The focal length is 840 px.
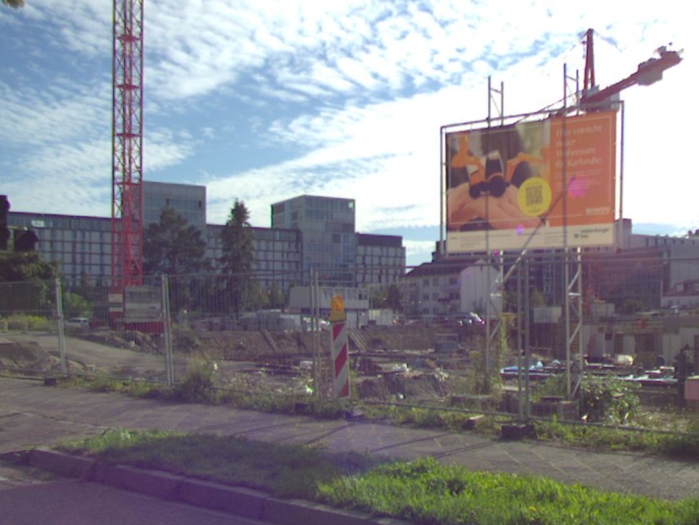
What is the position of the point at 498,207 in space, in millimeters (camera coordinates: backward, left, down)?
(-13010, -2343, -830)

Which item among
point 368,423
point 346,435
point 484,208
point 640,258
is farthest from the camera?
point 484,208

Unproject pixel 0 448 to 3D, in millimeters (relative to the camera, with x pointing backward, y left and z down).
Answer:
(-10065, 4090, 2136)

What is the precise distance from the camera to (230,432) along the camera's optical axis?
10.1 meters

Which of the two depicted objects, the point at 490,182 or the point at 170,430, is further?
the point at 490,182

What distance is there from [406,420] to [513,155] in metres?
4.57

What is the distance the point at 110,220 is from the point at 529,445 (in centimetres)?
7696

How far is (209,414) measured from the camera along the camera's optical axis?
11864mm

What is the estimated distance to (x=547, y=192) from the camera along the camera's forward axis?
41.0ft

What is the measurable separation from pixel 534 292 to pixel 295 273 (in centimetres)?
400

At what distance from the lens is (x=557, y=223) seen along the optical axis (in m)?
12.4

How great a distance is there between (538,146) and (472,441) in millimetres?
5114

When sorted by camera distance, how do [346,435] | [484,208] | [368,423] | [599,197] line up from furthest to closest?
[484,208]
[599,197]
[368,423]
[346,435]

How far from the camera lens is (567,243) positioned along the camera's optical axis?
12.3 metres

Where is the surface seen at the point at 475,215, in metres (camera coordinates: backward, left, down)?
(-13.29, -2.01, -0.71)

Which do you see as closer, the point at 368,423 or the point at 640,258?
the point at 640,258

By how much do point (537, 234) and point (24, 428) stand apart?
7676 millimetres

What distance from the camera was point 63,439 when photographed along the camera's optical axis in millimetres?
9904

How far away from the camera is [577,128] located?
1225 cm

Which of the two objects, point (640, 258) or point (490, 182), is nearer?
point (640, 258)

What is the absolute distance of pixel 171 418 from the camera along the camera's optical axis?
11.4 metres

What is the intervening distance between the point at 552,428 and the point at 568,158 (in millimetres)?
4468

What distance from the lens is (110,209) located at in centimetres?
8179
